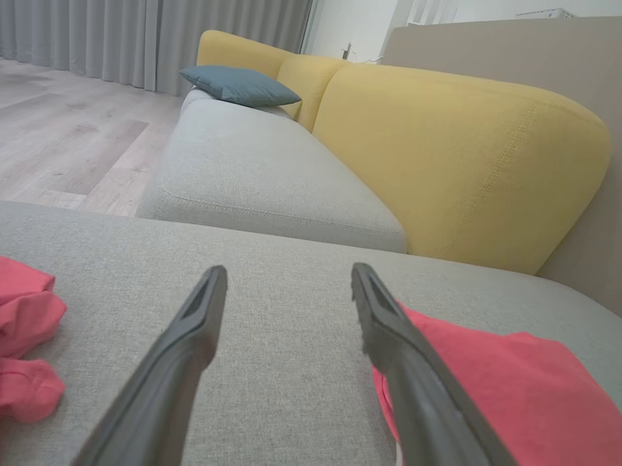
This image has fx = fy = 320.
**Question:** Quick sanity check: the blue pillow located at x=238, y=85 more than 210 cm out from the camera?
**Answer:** no

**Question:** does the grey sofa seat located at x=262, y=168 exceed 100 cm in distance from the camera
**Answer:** no

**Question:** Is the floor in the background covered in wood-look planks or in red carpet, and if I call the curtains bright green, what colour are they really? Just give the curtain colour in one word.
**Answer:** Grey

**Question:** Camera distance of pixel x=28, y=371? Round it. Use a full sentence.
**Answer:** Pixel x=28, y=371 appears at a camera distance of 15 cm.

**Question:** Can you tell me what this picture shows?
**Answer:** A gripper's two dark fingers reach over a grey sofa with a yellow backrest, with pinkish-red cloth on both sides and a blue cushion farther back.

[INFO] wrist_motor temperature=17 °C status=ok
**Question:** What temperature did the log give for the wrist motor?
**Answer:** 17 °C

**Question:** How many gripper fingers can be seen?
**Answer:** Two fingers

